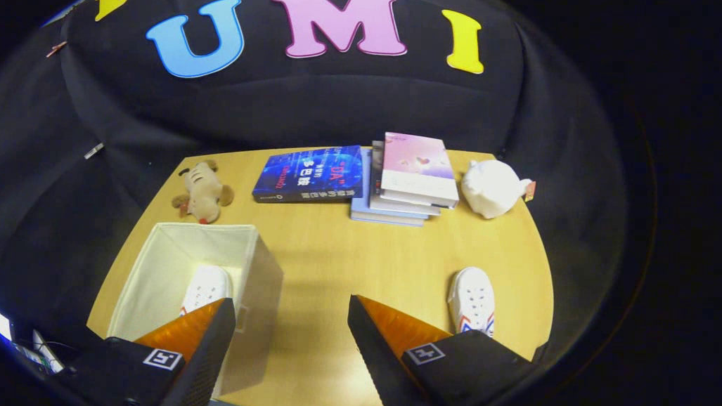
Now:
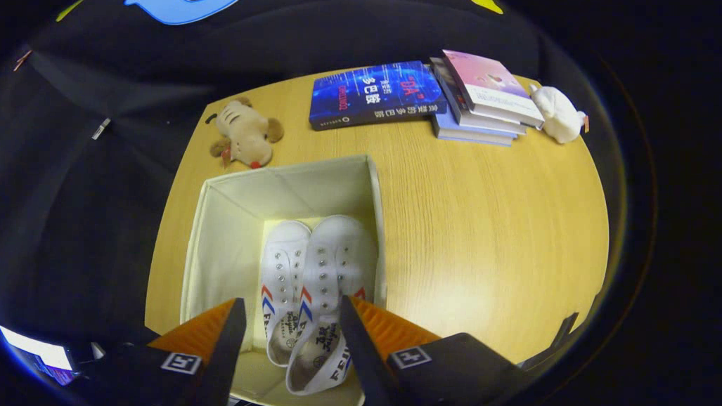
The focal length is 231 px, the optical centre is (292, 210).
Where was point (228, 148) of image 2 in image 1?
[186, 203]
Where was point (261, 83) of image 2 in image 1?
[232, 148]
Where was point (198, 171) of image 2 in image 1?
[160, 215]
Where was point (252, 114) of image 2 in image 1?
[212, 178]
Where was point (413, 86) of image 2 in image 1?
[339, 172]
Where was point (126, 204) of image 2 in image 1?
[95, 225]
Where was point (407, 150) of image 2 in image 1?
[321, 228]
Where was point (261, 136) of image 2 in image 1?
[213, 199]
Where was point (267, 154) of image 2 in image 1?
[214, 214]
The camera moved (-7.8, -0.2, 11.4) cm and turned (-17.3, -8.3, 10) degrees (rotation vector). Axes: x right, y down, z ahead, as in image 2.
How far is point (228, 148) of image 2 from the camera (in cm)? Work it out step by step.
In image 1: (186, 203)
Lens distortion: too large to triangulate
Depth ≈ 46.9 cm
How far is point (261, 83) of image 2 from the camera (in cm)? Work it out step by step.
In image 1: (232, 148)
Lens distortion: too large to triangulate
Depth ≈ 67.1 cm
